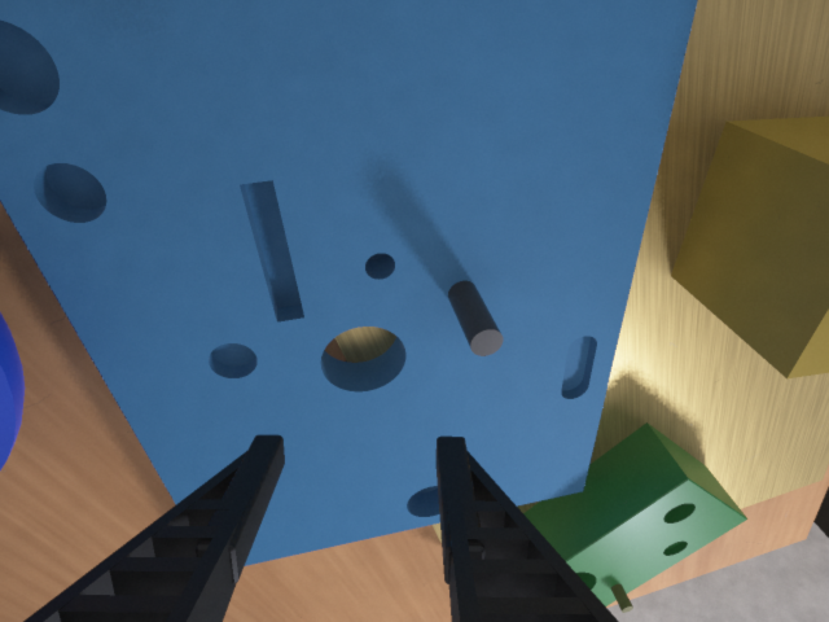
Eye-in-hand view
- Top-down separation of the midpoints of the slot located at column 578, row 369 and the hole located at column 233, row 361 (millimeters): 109 millimetres
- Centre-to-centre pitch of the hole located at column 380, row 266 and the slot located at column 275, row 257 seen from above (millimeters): 26 millimetres
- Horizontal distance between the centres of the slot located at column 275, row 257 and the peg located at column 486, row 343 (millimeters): 51 millimetres
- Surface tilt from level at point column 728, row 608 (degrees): 90 degrees
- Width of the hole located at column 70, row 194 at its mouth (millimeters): 13 millimetres
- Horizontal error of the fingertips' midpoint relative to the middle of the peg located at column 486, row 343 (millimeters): 34 millimetres
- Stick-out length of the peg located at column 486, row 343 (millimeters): 22 millimetres
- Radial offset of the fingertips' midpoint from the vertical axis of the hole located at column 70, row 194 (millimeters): 68 millimetres
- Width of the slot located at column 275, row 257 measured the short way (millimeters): 7 millimetres
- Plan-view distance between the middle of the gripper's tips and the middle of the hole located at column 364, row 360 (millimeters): 16 millimetres
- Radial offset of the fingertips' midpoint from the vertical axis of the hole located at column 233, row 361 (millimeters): 32 millimetres
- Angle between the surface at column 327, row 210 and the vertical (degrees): 90 degrees
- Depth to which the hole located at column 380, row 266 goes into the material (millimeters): 11 millimetres
